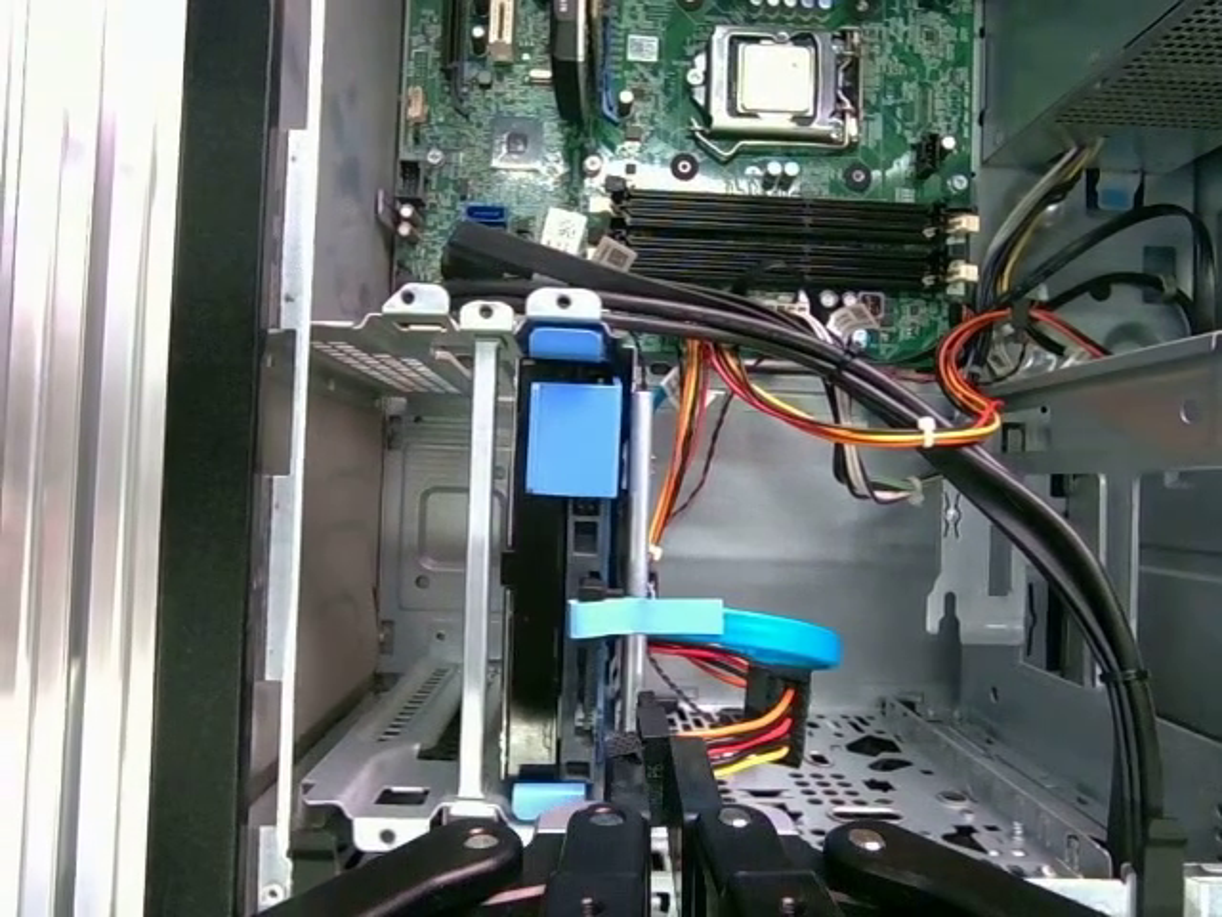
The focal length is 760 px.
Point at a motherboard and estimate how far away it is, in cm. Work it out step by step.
Pixel: (760, 148)
Endpoints: (400, 175), (971, 182)
Size in the image = √((971 - 400)² + (182 - 175)²) = 571 px
Actual size ≈ 24.0 cm
Depth = focal length · actual size / size in the image = 760 · 24.0 / 571 = 31.9 cm
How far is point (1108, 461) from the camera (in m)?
0.232
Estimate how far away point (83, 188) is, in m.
0.328
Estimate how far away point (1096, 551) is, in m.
0.236
